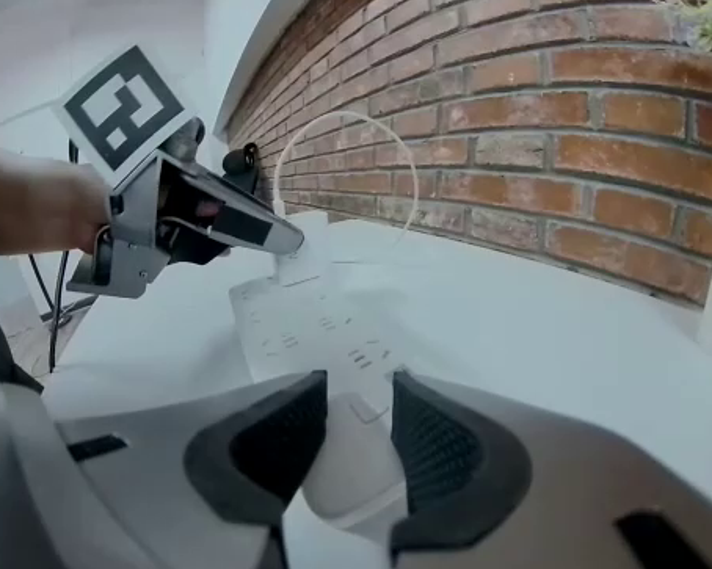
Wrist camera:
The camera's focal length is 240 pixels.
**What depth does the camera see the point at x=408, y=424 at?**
0.103 m

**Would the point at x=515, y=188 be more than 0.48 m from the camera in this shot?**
no

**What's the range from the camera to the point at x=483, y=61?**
0.240 m

